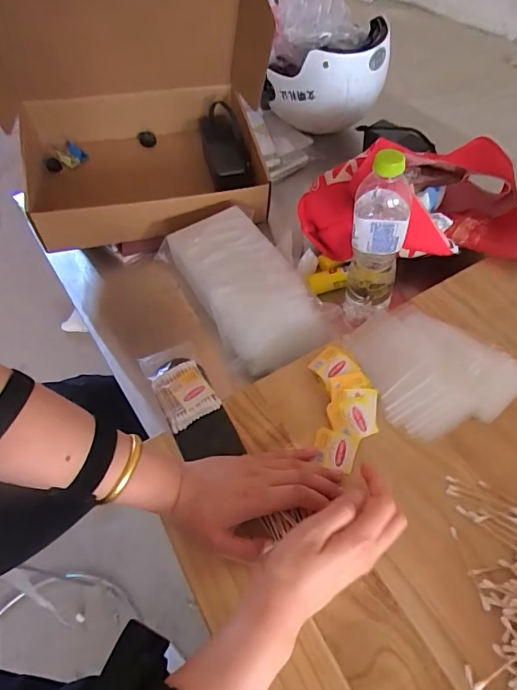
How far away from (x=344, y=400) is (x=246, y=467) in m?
0.135

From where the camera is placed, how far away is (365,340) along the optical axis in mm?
516

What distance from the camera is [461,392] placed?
1.475ft

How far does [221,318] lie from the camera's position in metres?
0.585

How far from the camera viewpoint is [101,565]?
35.43 inches

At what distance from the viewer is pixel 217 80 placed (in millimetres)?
791

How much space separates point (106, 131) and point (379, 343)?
0.639 m

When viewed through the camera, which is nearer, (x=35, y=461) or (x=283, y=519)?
(x=35, y=461)

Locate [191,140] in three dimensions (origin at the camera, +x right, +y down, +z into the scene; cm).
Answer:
(-12.1, -37.8, 84.8)

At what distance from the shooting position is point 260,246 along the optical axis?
2.091 ft

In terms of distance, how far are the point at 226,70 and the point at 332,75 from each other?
0.176 m

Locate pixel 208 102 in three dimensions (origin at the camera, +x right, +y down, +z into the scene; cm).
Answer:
(-8.5, -42.8, 81.0)

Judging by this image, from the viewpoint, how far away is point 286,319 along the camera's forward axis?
56.8cm

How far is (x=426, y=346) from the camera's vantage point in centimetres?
48.3

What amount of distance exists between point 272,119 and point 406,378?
66.5 cm

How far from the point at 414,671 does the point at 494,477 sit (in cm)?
18.8

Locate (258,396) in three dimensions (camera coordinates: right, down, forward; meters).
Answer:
(0.001, 0.061, 0.508)

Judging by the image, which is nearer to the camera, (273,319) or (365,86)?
(273,319)

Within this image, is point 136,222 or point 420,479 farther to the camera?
point 136,222

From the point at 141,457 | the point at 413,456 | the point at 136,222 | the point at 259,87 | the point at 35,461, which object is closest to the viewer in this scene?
the point at 35,461

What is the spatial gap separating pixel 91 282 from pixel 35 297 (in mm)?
751

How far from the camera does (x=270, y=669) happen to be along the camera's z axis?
0.303 m

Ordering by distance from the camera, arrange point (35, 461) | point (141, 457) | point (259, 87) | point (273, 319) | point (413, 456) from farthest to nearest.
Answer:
point (259, 87) > point (273, 319) > point (413, 456) > point (141, 457) > point (35, 461)
